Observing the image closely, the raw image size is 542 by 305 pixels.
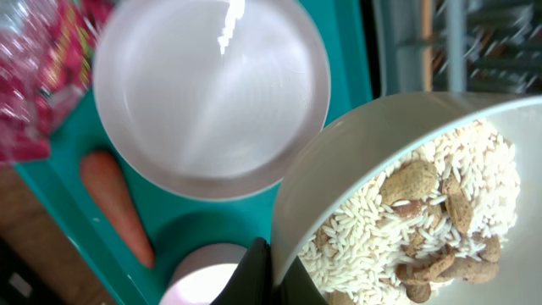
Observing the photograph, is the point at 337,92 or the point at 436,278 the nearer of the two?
the point at 436,278

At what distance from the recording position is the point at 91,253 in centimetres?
25.8

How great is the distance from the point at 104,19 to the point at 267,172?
0.584ft

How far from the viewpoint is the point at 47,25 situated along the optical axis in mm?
183

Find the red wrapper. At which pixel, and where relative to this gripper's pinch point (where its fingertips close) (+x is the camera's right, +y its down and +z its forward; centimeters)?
[42, 68], offset (-16.2, -9.4, 9.9)

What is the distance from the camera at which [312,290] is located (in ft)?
0.197

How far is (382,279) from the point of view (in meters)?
0.119

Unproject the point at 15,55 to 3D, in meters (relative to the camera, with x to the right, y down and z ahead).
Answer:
(-0.171, -0.065, 0.182)

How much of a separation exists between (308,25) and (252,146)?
11.6cm

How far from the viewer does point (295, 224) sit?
74 millimetres

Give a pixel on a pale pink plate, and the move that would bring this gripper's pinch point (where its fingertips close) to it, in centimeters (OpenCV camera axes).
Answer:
[212, 94], offset (-5.0, -8.5, 14.4)

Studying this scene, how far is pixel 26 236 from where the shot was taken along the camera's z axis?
252mm

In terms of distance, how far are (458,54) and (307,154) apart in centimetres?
13.9

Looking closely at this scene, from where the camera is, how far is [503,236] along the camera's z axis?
110 mm

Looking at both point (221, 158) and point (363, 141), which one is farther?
point (221, 158)

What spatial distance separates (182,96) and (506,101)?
0.218 metres

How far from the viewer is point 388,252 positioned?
117mm

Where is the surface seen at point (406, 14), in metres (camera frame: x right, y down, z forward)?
(0.096, -0.099, 0.195)

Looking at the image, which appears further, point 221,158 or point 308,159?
point 221,158
